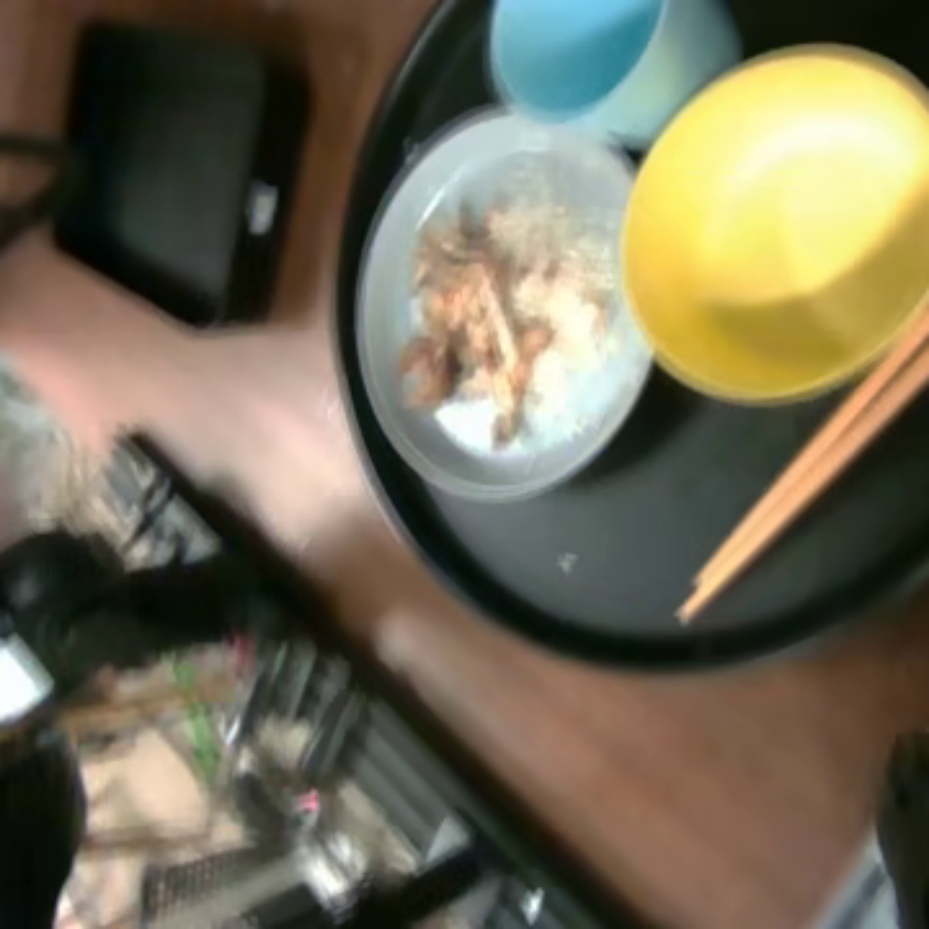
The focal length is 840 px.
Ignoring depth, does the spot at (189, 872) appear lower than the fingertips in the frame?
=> Yes.
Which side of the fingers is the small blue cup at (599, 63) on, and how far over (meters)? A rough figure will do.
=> The lateral move that lines the hand up with the small blue cup at (599, 63) is 0.05 meters to the right.
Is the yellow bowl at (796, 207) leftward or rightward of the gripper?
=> From the hand's current position, the yellow bowl at (796, 207) is to the right.
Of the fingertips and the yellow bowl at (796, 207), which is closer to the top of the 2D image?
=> The yellow bowl at (796, 207) is closer to the top edge than the fingertips.
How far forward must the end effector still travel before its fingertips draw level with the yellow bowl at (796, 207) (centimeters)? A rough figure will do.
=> Counting only the direction the gripper points, the yellow bowl at (796, 207) is ahead of the jaw tips by 27 centimeters.
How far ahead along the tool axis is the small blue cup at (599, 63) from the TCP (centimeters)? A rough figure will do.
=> Moving straight along its axis, the tool tip reaches the level of the small blue cup at (599, 63) after 29 centimeters.
